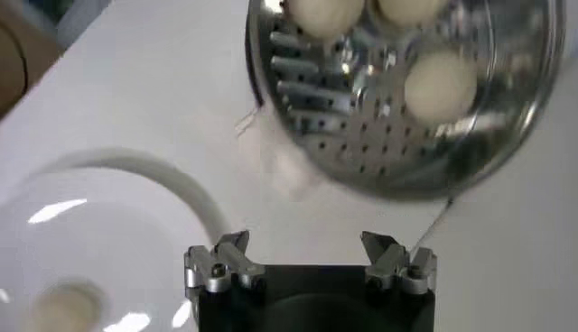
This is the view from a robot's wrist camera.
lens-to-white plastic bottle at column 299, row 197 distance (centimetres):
not in view
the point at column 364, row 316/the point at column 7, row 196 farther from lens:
point at column 7, row 196
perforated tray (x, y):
column 361, row 136
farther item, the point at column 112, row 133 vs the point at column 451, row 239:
point at column 451, row 239
